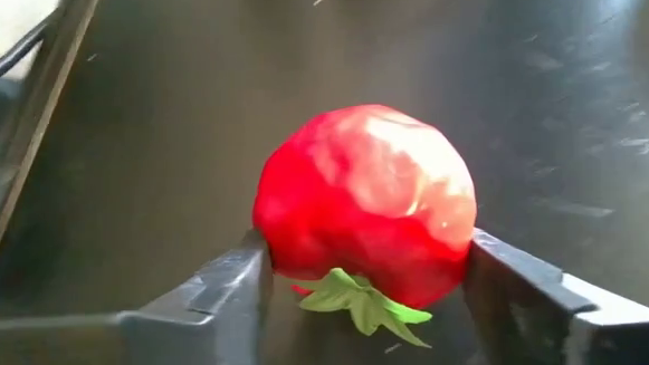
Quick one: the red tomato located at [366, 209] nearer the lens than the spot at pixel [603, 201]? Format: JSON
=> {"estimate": true}
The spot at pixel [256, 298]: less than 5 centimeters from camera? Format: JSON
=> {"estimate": false}
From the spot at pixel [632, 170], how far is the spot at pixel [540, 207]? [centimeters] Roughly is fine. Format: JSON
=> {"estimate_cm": 5}
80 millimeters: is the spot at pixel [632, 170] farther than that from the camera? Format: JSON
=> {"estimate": true}
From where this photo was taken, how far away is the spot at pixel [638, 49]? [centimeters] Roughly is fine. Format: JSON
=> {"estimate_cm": 17}
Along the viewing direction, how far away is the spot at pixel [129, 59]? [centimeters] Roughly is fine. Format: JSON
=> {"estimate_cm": 20}
